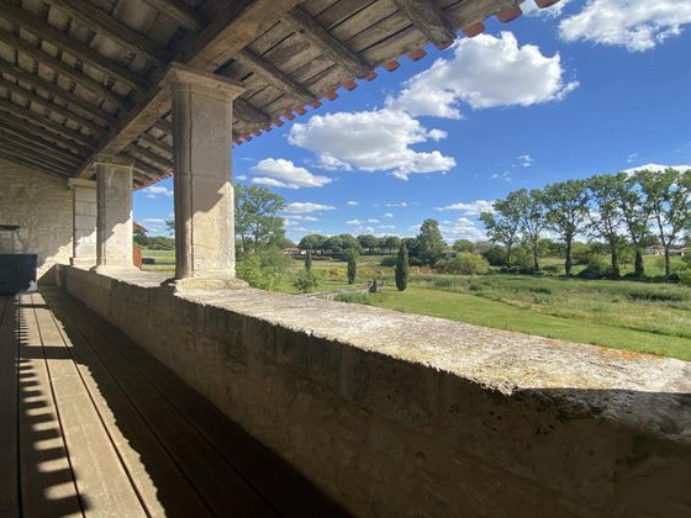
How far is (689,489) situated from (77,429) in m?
2.76

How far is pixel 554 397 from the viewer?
84 centimetres

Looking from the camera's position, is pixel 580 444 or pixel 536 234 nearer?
pixel 580 444

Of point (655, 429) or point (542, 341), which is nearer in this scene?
point (655, 429)

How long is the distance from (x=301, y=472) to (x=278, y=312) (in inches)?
30.4

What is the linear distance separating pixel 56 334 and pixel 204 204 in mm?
2714

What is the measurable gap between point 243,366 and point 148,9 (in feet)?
9.01

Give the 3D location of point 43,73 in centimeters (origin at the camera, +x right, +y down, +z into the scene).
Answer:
(-337, -210, 470)

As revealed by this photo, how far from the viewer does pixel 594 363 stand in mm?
1039

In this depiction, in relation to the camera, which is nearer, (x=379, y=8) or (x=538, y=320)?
(x=379, y=8)

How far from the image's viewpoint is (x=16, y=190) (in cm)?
988

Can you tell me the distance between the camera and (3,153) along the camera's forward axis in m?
9.34

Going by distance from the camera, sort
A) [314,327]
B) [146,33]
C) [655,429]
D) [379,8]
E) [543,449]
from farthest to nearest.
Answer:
1. [146,33]
2. [379,8]
3. [314,327]
4. [543,449]
5. [655,429]

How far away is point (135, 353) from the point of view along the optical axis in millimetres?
3704

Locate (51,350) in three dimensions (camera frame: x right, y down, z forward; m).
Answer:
(-2.75, 0.87, 3.93)

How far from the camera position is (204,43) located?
2.88m

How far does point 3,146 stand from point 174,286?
8.29m

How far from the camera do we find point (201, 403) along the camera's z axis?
2575 mm

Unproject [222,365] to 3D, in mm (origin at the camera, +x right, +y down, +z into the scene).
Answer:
(-721, 641, 2388)

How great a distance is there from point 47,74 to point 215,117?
109 inches

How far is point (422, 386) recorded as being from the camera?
44.5 inches

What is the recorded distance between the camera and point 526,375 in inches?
38.1

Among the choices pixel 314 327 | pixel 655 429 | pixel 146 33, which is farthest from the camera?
pixel 146 33
